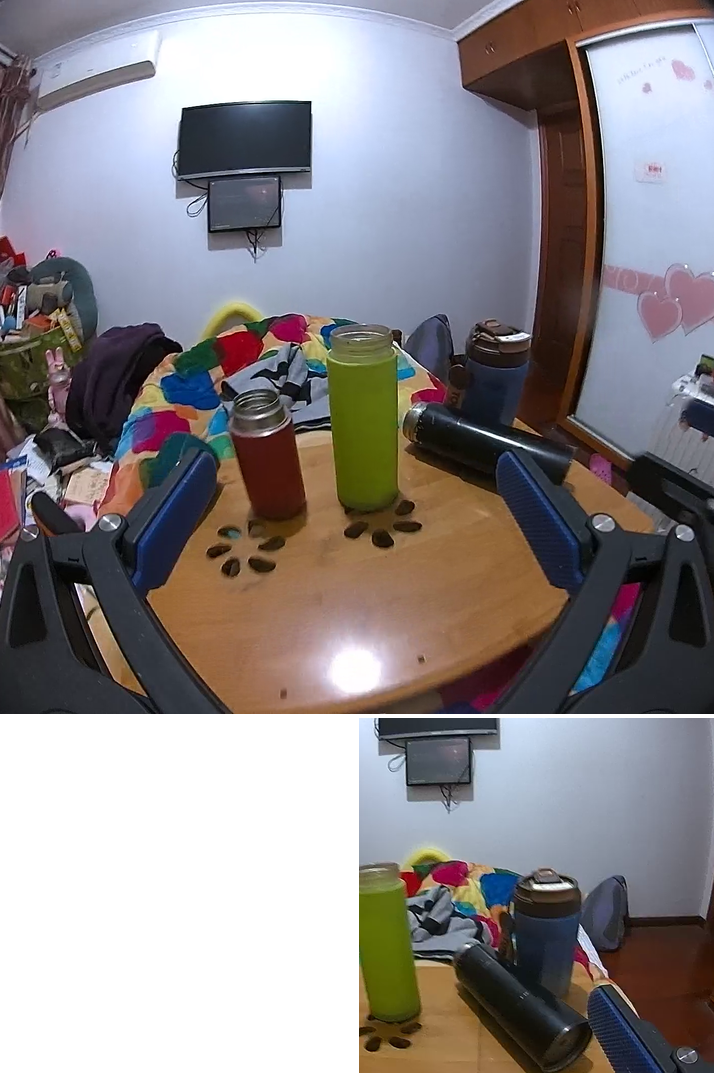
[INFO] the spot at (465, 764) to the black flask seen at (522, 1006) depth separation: 4.7 feet
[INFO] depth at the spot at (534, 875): 1.3 feet
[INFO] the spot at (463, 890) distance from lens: 3.4 feet
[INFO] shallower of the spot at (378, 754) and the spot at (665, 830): the spot at (378, 754)
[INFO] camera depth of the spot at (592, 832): 6.8 feet
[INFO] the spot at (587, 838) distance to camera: 6.8 feet
